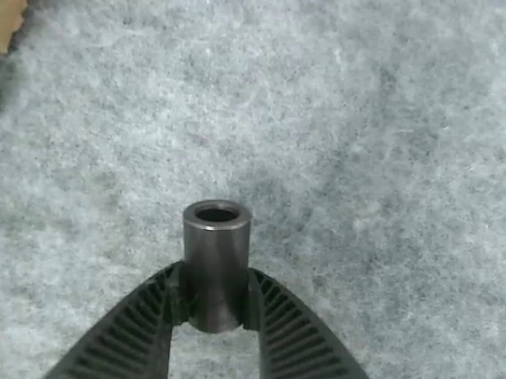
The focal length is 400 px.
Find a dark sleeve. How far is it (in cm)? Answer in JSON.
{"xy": [214, 253], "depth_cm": 11.2}
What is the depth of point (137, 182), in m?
0.143
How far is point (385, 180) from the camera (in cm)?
15.1
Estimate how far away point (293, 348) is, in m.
0.095
